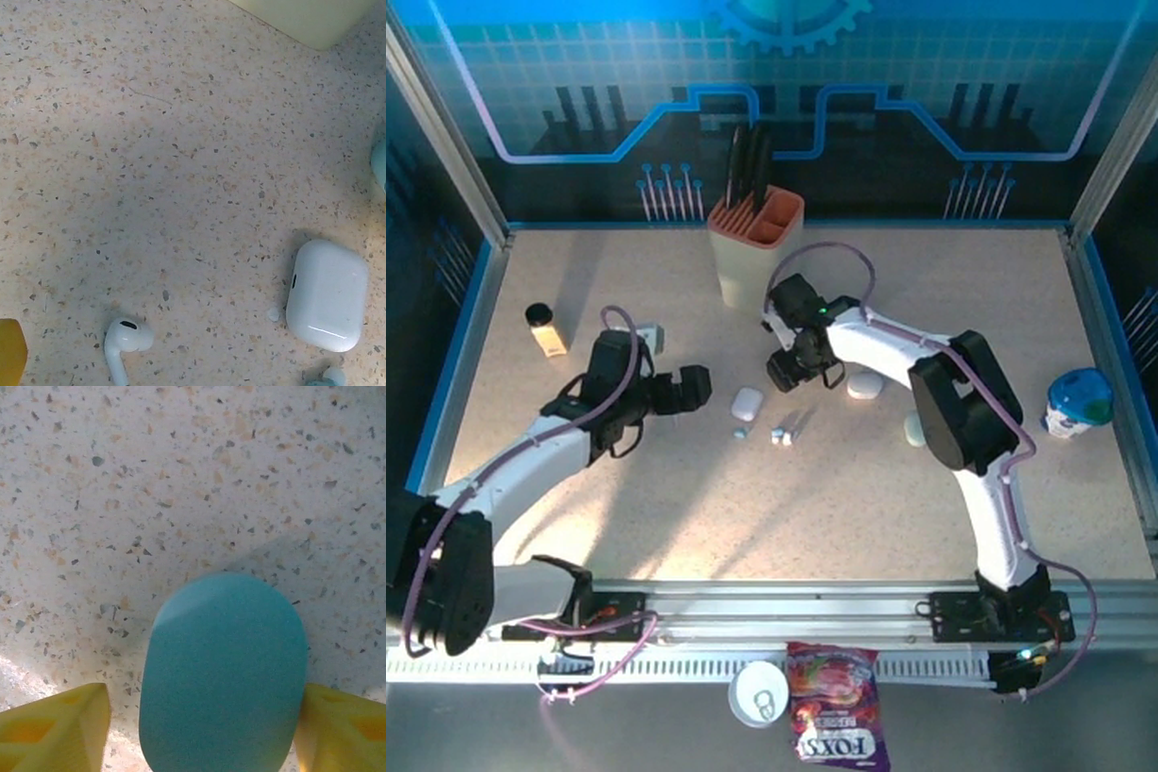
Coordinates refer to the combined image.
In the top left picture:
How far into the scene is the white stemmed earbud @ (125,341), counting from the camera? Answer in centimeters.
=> 16.9 cm
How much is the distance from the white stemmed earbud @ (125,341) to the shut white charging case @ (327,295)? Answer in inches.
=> 4.3 in
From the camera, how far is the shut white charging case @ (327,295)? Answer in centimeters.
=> 20.1 cm
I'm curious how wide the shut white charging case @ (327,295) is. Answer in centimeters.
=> 4.5 cm
